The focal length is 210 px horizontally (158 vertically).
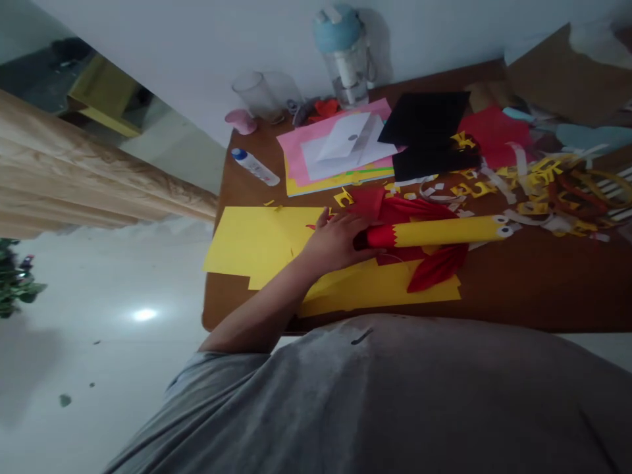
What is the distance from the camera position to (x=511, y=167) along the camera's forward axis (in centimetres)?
32.0

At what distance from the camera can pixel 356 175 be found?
44.4 centimetres

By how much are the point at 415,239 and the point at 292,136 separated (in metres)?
0.454

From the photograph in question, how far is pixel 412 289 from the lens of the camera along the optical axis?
0.334 metres

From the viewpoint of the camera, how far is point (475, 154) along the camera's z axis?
32.9cm

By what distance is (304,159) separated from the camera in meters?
0.508

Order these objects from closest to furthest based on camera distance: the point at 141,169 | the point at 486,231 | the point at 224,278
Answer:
1. the point at 486,231
2. the point at 224,278
3. the point at 141,169

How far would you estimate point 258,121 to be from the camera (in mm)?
606

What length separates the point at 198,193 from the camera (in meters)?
0.853

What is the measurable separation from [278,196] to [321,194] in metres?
0.107

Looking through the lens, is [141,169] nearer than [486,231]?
No

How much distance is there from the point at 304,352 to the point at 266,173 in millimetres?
441

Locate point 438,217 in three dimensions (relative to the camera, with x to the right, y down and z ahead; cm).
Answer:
(22.4, -4.8, 34.3)

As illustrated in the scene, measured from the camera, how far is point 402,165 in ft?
1.333

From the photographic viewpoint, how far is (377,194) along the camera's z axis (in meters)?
0.410

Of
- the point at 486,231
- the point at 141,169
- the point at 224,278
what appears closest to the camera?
the point at 486,231

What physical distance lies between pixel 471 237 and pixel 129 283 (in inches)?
114.44

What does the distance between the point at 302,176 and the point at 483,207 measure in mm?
388

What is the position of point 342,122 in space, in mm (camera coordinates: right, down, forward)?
(64, -351, 471)

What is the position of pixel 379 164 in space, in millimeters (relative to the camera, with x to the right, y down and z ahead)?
(138, -210, 431)

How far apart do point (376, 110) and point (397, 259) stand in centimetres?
45.5

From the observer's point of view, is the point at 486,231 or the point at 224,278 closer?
the point at 486,231
